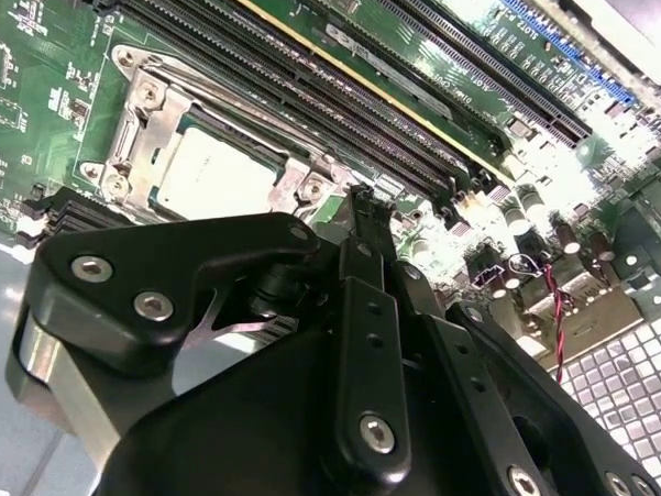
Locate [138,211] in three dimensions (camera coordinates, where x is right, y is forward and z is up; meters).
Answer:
(-0.085, 0.192, 0.016)

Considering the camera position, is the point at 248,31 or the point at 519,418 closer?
the point at 519,418

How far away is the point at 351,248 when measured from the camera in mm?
121

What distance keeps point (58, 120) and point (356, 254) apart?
0.134 meters

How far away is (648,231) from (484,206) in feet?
0.227

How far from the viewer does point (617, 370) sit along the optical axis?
0.169 meters

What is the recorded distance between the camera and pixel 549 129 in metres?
0.146

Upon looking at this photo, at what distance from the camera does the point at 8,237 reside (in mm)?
211

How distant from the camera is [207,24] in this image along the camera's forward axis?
0.137 m

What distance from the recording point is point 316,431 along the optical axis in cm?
6.9

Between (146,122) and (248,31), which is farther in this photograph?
(146,122)

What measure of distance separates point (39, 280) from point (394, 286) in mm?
83

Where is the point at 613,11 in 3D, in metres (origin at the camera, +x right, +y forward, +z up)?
(0.047, 0.071, 0.039)

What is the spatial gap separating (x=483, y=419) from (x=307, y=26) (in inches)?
4.12

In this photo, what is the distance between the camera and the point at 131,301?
7.2cm

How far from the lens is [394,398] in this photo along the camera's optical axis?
72mm

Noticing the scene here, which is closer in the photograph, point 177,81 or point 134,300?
point 134,300
